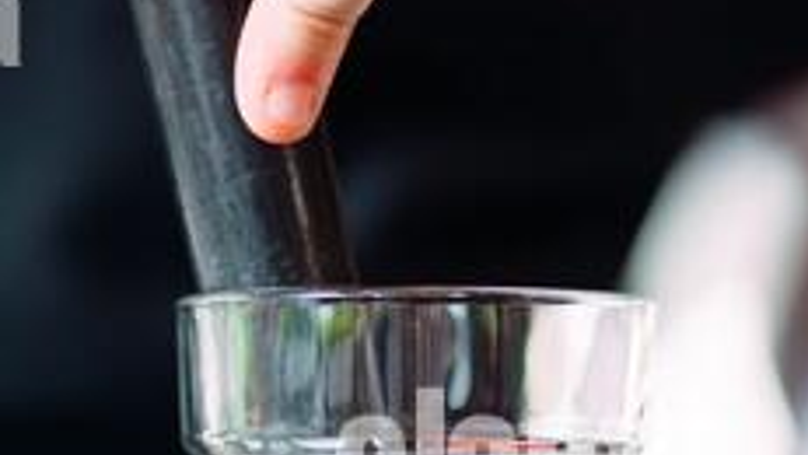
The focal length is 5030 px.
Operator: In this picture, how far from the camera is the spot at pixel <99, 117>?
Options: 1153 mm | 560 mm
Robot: 1153 mm
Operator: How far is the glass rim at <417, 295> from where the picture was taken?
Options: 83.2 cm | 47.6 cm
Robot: 83.2 cm
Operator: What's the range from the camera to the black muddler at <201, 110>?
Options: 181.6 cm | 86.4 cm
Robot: 86.4 cm
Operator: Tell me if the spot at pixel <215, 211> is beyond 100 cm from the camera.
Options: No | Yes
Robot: No
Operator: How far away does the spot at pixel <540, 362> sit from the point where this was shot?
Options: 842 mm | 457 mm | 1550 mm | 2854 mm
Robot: 842 mm
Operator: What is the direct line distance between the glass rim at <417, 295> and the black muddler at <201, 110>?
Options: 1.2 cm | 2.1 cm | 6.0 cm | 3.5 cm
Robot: 6.0 cm
